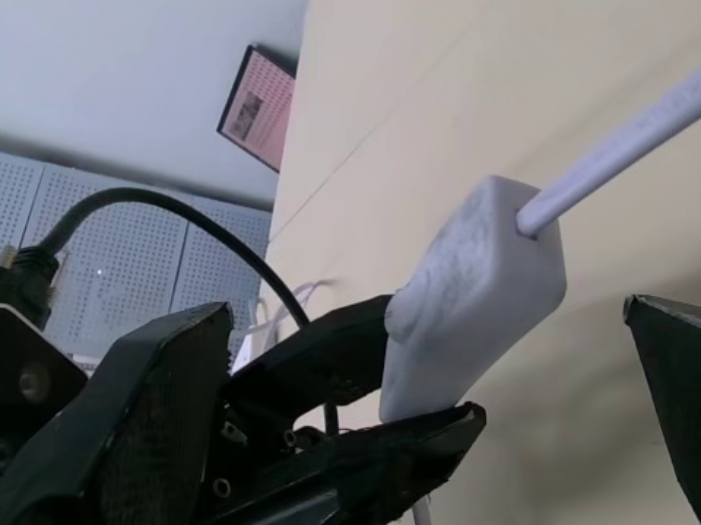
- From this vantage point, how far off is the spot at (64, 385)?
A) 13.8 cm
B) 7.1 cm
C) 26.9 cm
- A)
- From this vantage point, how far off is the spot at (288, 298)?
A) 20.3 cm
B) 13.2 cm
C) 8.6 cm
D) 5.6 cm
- A)
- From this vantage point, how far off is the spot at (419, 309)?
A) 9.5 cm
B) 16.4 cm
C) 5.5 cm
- A)
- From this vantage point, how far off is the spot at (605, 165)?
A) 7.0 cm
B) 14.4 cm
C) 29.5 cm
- A)
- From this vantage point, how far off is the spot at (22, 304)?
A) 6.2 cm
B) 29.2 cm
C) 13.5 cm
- C)
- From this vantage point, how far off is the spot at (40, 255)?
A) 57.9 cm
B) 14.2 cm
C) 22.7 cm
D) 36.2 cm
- B)
